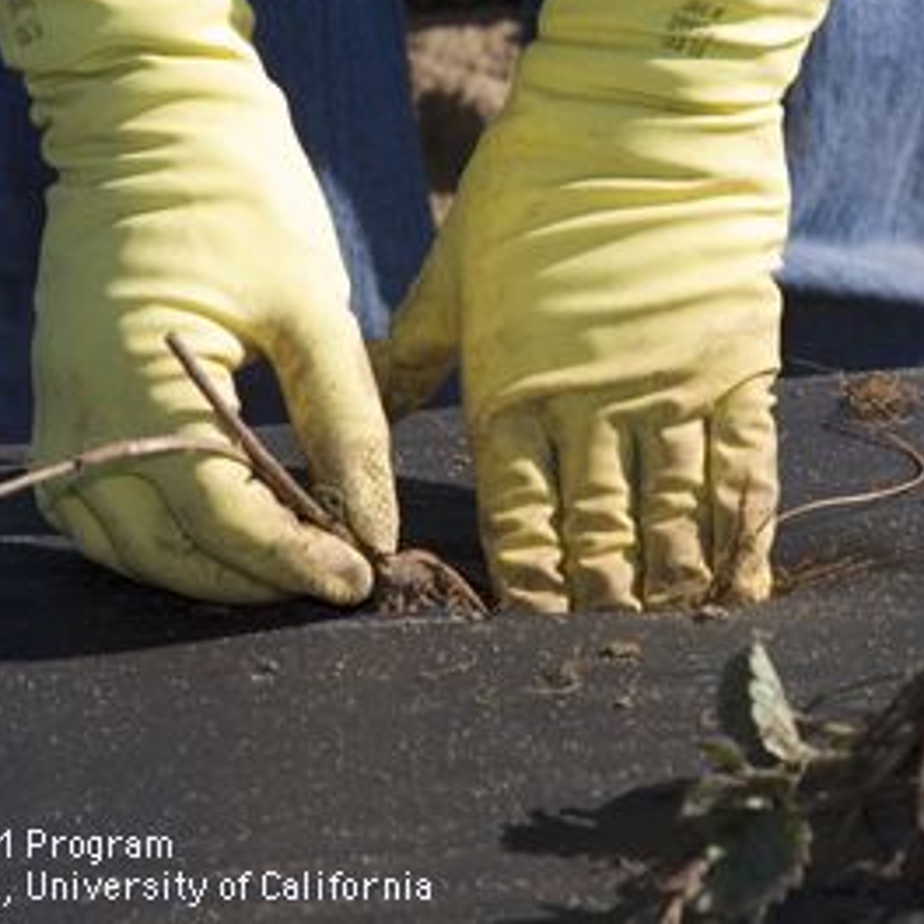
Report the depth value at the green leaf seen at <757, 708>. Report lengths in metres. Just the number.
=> 1.194
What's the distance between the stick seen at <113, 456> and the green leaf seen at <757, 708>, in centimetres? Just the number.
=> 26.4
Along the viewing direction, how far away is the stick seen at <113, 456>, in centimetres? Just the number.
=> 135.6
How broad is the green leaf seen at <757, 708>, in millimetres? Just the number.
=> 19
